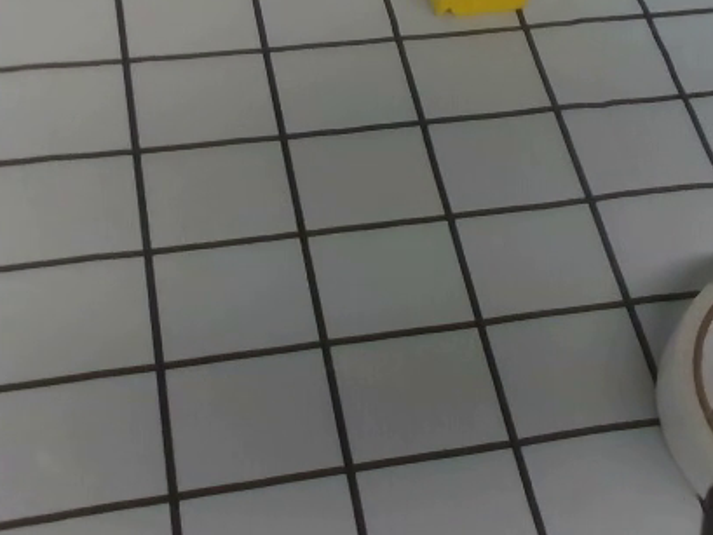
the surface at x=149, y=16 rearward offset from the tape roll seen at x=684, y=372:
9.7cm
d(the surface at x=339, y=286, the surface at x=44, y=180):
10.8cm
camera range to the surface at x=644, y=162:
39.4cm
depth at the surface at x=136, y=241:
35.5cm
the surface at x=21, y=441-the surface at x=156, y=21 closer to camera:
the surface at x=21, y=441
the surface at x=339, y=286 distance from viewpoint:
35.1cm
